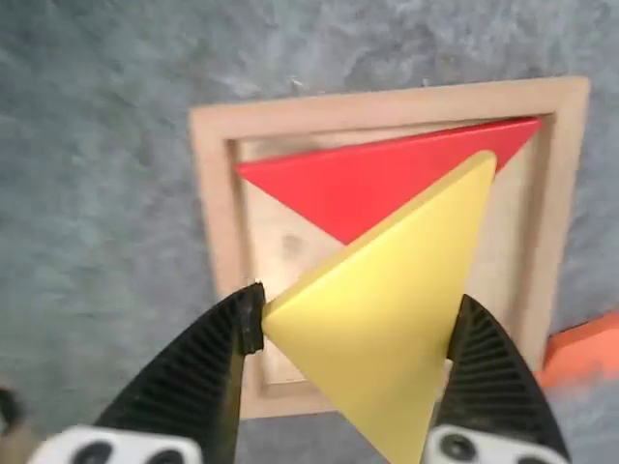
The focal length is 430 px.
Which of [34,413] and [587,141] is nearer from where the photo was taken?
[587,141]

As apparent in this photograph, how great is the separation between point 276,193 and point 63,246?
78 millimetres

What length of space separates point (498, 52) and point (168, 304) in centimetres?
14.4

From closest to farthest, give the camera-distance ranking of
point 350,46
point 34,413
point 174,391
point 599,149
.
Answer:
point 174,391 < point 350,46 < point 599,149 < point 34,413

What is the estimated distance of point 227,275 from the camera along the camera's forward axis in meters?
0.152

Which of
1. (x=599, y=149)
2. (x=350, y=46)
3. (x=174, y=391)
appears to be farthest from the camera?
(x=599, y=149)

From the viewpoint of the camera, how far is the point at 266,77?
137mm

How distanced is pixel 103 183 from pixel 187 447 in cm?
10.2

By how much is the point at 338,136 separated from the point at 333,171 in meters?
0.012

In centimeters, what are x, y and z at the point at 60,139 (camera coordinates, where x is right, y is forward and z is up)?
(-8.2, 13.9, 2.9)

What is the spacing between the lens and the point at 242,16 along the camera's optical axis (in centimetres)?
13.0

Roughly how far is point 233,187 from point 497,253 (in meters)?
0.103

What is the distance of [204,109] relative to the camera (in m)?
0.132

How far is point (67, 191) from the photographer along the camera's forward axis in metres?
0.145

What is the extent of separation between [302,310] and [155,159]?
7.2 centimetres

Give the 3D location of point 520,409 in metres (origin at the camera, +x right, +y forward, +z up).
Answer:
(0.039, 0.084, -0.034)

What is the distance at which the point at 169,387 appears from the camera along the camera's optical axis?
3.42 inches

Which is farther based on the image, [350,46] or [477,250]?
[477,250]

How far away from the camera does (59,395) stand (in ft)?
0.575

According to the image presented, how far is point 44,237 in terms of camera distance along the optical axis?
0.150 m

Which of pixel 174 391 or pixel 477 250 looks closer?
pixel 174 391

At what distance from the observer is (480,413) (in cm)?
8.4

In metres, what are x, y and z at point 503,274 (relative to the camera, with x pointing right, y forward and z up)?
(0.073, 0.173, -0.016)
